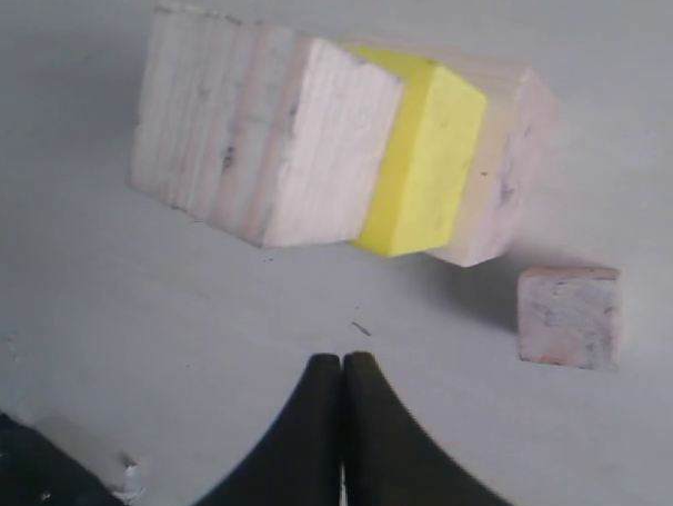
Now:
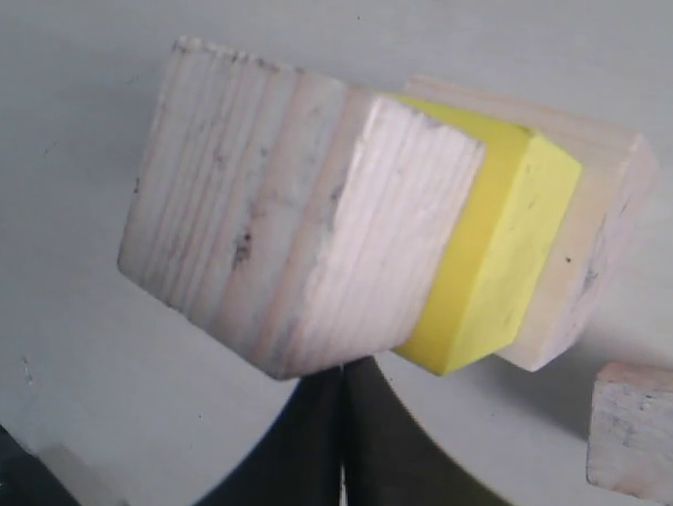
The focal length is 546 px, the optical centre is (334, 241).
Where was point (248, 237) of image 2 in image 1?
[231, 149]
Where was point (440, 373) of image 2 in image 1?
[386, 255]
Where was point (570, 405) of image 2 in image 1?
[504, 307]
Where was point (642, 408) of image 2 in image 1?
[556, 293]
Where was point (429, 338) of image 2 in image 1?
[374, 232]
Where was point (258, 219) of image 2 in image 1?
[237, 135]
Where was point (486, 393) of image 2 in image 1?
[437, 307]
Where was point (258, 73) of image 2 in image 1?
[227, 27]
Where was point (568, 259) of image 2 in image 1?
[483, 173]
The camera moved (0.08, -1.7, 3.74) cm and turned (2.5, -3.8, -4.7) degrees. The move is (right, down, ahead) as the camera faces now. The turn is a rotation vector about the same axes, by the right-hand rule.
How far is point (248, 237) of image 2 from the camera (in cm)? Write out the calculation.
Same point in image 1: (231, 149)
Lens distortion: small
With the camera's turn undone = (231, 149) rotated by (-2.5, 3.8, 4.7) degrees = (275, 168)
Parallax in y = 168 - 237 = -69 px
Pixels from centre = 168 - 241 = -73 px
Depth = (focal length * move down - pixels from centre * move ahead) / parallax = (546 * (-1.7) - (-73) * 3.74) / (-69) = (-928.2 - (-273.02)) / (-69) = -655.18 / (-69) = 9.5 cm
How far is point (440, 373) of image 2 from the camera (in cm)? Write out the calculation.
Same point in image 1: (386, 255)
Lens distortion: small
With the camera's turn undone = (386, 255) rotated by (-2.5, 3.8, 4.7) degrees = (421, 285)
Parallax in y = 285 - 373 = -88 px
Pixels from centre = 285 - 241 = 44 px
Depth = (focal length * move down - pixels from centre * move ahead) / parallax = (546 * (-1.7) - 44 * 3.74) / (-88) = (-928.2 - 164.56) / (-88) = -1092.76 / (-88) = 12.4 cm
